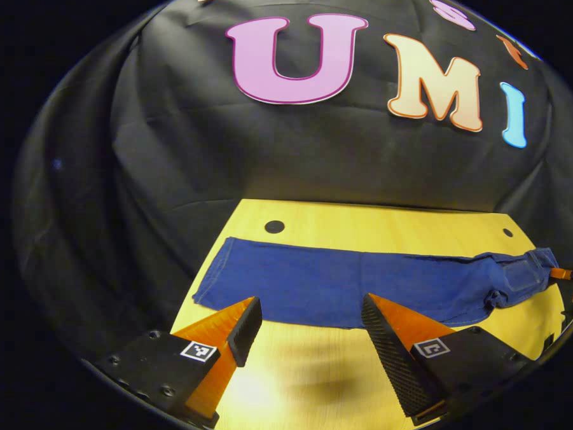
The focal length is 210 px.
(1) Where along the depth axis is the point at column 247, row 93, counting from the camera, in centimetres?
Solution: 38.5
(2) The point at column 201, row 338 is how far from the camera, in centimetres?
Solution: 8.1
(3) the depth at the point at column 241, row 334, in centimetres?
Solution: 9.7
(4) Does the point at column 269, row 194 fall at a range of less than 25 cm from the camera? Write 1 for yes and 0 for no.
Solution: 0
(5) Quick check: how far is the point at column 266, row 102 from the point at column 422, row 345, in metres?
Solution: 0.508
